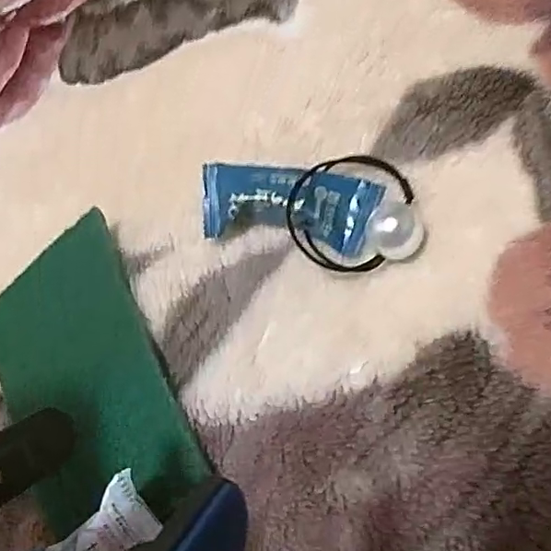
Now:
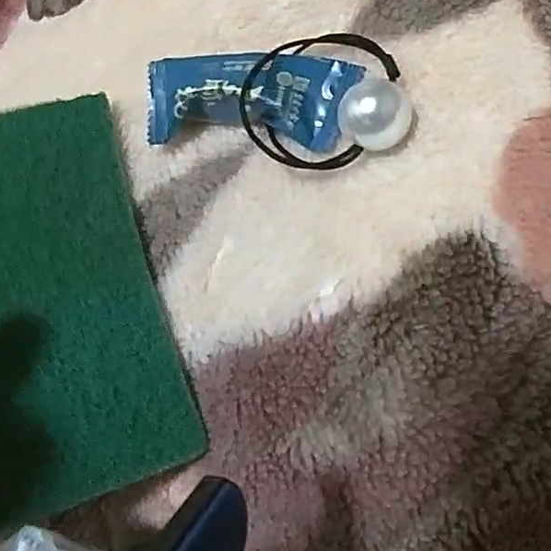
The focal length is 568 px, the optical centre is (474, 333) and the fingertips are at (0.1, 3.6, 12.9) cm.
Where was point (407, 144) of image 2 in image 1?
[419, 255]
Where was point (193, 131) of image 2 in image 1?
[242, 228]
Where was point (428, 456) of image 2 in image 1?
[434, 497]
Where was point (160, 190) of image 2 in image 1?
[213, 275]
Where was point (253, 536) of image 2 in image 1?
out of view
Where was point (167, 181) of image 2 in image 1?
[219, 269]
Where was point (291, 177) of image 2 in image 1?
[325, 275]
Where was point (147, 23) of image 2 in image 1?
[188, 117]
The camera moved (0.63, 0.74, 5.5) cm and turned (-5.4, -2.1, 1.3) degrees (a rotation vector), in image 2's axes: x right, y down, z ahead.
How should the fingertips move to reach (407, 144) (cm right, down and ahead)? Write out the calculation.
Same point in image 1: (419, 255)
Lens distortion: too large to triangulate
Depth ~ 17.1 cm
Right of the camera ~ -2.1 cm
Down from the camera ~ -6.0 cm
Offset = (right, down, depth) - fingertips = (-2.1, -6.0, 17.1) - (0.1, 3.6, 12.9) = (-2.2, -9.6, 4.2) cm
Between the fingers? no
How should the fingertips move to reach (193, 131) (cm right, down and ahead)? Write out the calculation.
Same point in image 1: (242, 228)
Lens distortion: too large to triangulate
Depth ~ 18.5 cm
Right of the camera ~ -10.5 cm
Down from the camera ~ -7.6 cm
Offset = (right, down, depth) - fingertips = (-10.5, -7.6, 18.5) - (0.1, 3.6, 12.9) = (-10.6, -11.2, 5.6) cm
Between the fingers? no
